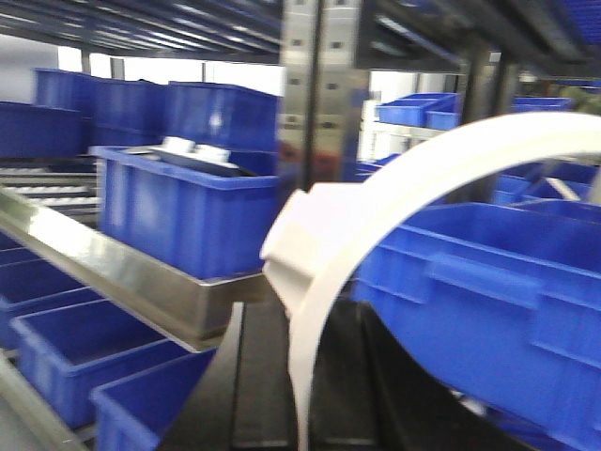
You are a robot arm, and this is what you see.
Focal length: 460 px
The real-world distance between the chunky white fitting @ (300, 230) and pixel (30, 379) is approximately 133.6 centimetres.
The estimated depth of the chunky white fitting @ (300, 230) from the camera is 10.0 centimetres.
Measured from the camera, pixel (222, 303) is 66.1 centimetres away.
Depth-wise, of pixel (222, 89) and pixel (157, 179), the nearer is pixel (157, 179).
The distance from the camera to pixel (454, 163) is 9.3 centimetres.
